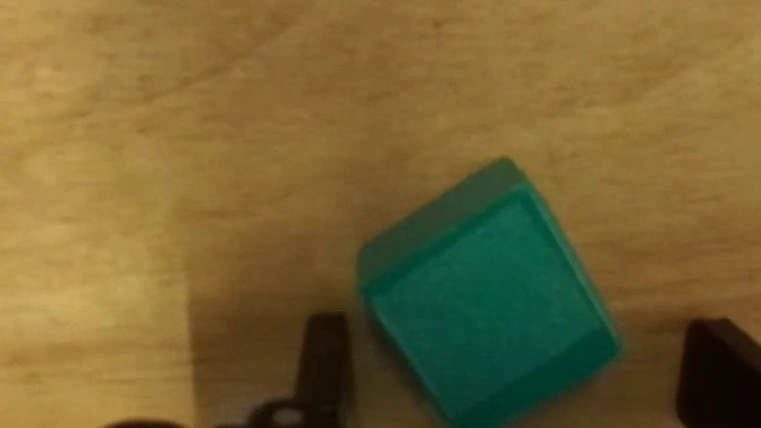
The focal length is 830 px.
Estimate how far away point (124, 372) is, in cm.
16.6
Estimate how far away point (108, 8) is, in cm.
14.8
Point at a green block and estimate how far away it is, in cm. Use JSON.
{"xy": [490, 303], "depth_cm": 14.0}
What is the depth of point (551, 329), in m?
0.141
